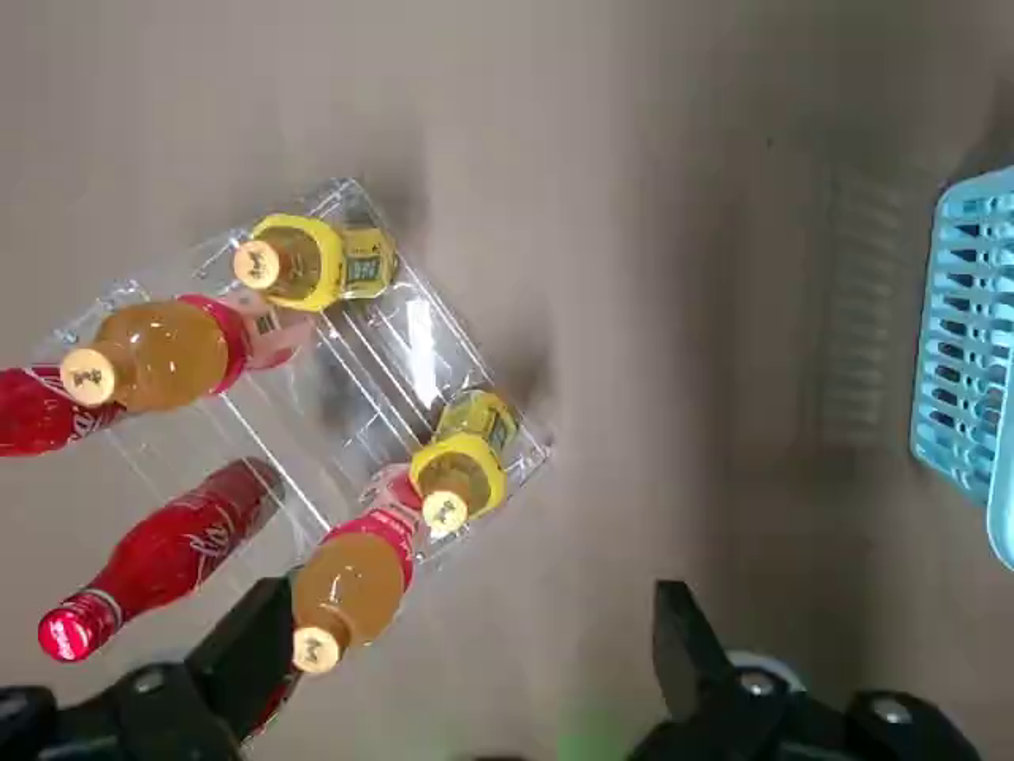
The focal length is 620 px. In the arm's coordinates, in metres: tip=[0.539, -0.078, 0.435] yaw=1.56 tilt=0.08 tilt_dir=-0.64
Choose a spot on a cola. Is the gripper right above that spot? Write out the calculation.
Cola: at (167, 555)
Spot straight below the gripper: (531, 354)
Offset right in the image ≈ -0.192 m
Offset up in the image ≈ -0.075 m
Image right, in the arm's axes = (cos(yaw), sin(yaw)) = (cos(1.56), sin(1.56)) = (0.011, 1.000)
Image up, in the arm's axes = (-sin(yaw), cos(yaw)) = (-1.000, 0.011)
Move = offset right × image right + offset up × image up = -0.192 × (0.011, 1.000) + (-0.075) × (-1.000, 0.011) = (0.073, -0.193) m
Target = tip + move = (0.539, -0.078) + (0.073, -0.193) = (0.612, -0.271) m
Length of the move = √(0.073² + (-0.193)²) = 0.206 m
Lined up (within 0.02 m)? 0.206 ≥ 0.02, so no
